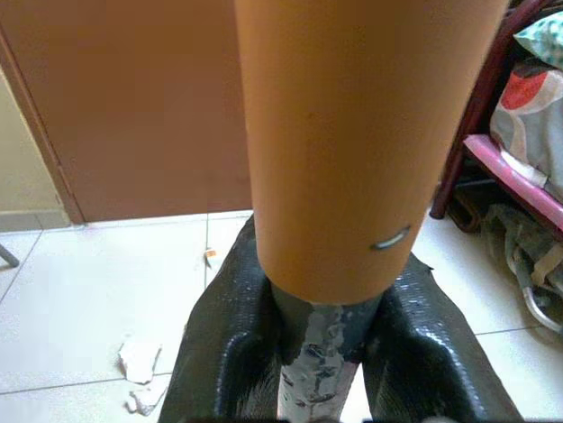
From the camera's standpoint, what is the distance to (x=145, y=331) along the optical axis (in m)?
0.95

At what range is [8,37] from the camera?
91.9 centimetres

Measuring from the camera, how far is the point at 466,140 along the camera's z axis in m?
1.09

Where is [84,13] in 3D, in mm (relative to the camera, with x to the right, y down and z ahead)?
(-492, -495, 905)

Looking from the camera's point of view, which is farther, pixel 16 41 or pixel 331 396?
pixel 16 41

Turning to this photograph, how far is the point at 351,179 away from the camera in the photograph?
0.182ft

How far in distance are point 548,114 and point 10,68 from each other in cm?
136.2

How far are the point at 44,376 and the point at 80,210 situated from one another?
22.25 inches

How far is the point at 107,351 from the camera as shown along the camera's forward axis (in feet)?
2.97

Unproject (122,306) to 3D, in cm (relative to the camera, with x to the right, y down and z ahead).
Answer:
(-44.0, 26.2, 100.6)

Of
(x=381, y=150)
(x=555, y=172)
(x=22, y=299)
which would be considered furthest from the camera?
(x=22, y=299)

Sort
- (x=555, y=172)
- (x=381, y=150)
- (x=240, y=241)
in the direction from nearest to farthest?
1. (x=381, y=150)
2. (x=240, y=241)
3. (x=555, y=172)

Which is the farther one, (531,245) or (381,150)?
(531,245)

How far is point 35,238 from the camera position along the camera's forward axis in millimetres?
1220

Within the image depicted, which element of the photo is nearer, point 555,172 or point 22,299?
point 555,172

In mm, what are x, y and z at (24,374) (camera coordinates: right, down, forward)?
(-612, 389, 865)

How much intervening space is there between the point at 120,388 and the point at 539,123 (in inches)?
46.59

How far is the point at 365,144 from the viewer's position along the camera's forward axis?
0.05m

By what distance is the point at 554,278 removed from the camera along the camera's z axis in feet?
2.89

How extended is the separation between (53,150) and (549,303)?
4.701 ft

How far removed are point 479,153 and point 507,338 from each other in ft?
1.64

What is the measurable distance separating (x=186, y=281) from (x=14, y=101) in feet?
2.27

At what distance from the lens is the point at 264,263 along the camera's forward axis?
0.06m
